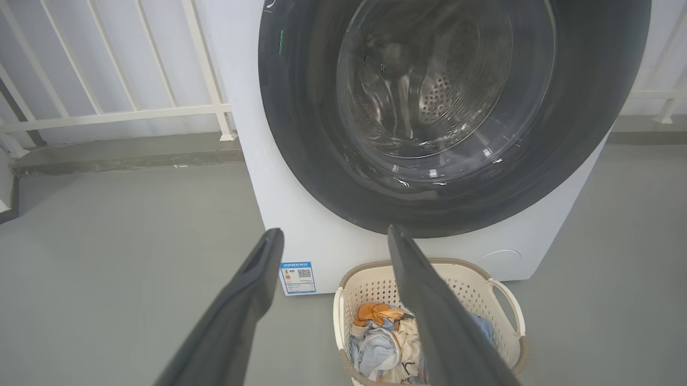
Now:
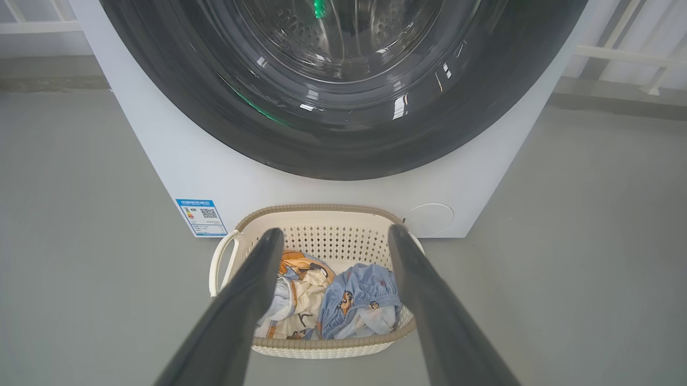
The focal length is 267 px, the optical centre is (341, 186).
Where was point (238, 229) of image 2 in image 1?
[342, 286]
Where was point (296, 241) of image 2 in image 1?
[386, 293]
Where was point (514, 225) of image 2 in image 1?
[570, 262]
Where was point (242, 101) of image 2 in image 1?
[359, 182]
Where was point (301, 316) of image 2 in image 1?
[405, 364]
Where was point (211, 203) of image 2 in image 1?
[309, 264]
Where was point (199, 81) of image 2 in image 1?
[329, 171]
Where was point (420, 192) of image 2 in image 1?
[491, 241]
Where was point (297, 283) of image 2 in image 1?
[396, 333]
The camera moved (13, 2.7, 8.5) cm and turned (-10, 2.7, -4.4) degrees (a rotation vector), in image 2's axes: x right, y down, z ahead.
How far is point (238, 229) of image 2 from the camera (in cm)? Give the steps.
Match in image 1: (342, 286)
Lens distortion: small
Corrected for the turn = (342, 286) rotated by (10, -2.7, 4.4) degrees = (324, 235)
Shift in x = 324 - 238 = 86 px
Pixels from centre = 324 - 341 = -17 px
Depth = (focal length * move right - pixels from centre * move ahead) / shift = (267 * 13 - (-17) * 8.5) / 86 = (3471 - (-144.5)) / 86 = 3615.5 / 86 = 42.0 cm
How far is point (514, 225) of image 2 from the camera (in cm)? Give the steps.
Match in image 1: (570, 262)
Lens distortion: too large to triangulate
Depth ≈ 63.8 cm
